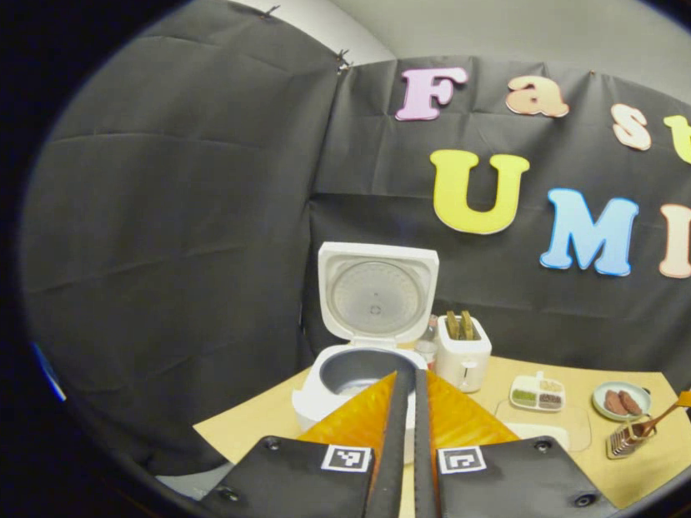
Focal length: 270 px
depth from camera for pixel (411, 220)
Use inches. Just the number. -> 37.8
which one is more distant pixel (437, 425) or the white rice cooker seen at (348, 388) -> white rice cooker seen at (348, 388)
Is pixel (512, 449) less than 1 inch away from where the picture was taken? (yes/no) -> No.
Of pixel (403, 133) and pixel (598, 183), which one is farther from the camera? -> pixel (403, 133)
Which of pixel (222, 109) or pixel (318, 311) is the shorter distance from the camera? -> pixel (222, 109)
